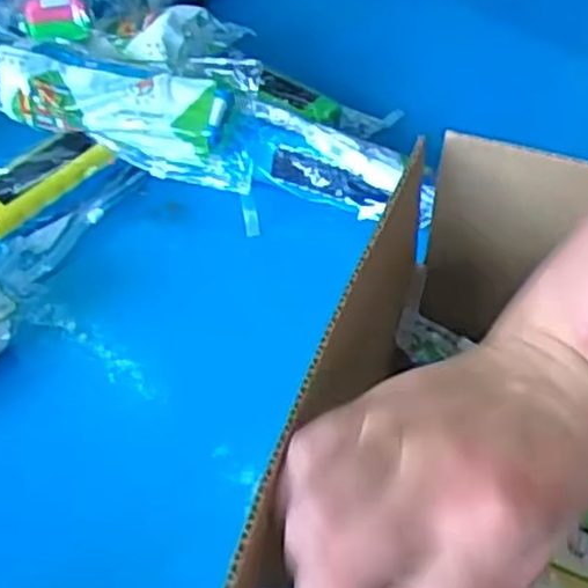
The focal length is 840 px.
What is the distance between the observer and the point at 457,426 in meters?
0.253

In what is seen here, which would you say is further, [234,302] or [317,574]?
[234,302]

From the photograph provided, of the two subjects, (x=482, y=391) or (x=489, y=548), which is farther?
(x=482, y=391)

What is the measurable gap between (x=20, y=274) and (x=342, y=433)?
369 millimetres

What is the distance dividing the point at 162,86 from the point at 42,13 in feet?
0.365

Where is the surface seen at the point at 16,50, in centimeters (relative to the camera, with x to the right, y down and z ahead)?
(-19.1, -16.8, 59.3)

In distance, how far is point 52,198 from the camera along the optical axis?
0.588m

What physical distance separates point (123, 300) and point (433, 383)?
34.0cm

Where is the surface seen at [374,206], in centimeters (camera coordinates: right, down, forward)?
(5.6, -6.1, 58.4)

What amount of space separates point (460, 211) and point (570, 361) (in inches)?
5.31

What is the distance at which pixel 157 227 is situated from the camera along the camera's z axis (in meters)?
0.609

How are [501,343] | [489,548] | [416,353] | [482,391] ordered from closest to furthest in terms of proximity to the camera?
[489,548], [482,391], [501,343], [416,353]

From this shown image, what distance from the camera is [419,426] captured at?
0.839 ft

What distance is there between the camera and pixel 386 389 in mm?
277

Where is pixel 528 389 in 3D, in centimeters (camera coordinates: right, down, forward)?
(7.5, 3.1, 26.7)

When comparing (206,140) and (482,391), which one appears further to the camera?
(206,140)

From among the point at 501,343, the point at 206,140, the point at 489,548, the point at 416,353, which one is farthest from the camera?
the point at 206,140

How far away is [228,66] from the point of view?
1.892ft

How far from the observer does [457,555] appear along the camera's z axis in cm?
23.1

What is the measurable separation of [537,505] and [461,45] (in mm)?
619

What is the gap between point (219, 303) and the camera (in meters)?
0.605

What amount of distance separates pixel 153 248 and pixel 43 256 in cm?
7.4

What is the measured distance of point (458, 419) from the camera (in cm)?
25.5
